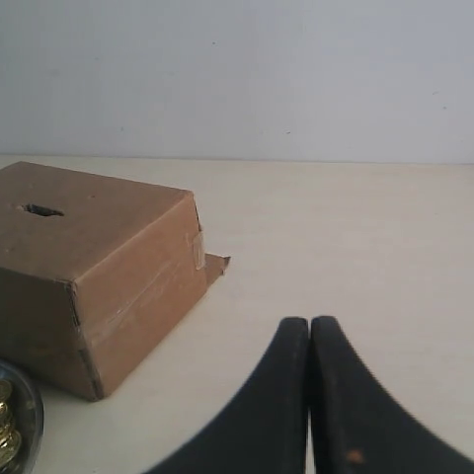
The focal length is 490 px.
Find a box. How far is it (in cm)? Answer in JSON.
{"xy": [90, 272], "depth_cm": 30.5}
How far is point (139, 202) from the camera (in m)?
0.377
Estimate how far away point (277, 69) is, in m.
0.639
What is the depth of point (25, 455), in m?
0.302
